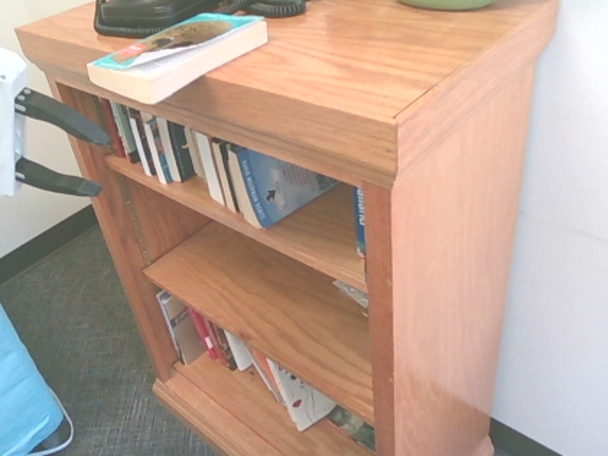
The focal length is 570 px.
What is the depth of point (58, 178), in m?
0.66
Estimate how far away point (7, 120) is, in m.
0.60
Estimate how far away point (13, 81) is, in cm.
57.0
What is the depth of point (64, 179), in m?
0.66
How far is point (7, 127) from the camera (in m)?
0.61
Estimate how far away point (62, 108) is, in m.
0.60
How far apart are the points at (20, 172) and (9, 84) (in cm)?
13.3
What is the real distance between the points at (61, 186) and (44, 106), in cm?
11.0
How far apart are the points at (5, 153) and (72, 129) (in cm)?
10.1
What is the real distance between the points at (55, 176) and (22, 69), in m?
0.14
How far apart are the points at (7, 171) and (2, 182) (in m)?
0.03
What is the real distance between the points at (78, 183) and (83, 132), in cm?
9.1
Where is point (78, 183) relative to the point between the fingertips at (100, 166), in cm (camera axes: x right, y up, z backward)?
-3.2, -2.0, -2.5
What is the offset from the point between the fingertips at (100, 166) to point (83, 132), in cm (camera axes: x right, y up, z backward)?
-0.7, 3.6, 4.3
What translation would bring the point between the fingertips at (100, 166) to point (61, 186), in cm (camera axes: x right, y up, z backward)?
-5.2, -2.3, -2.3
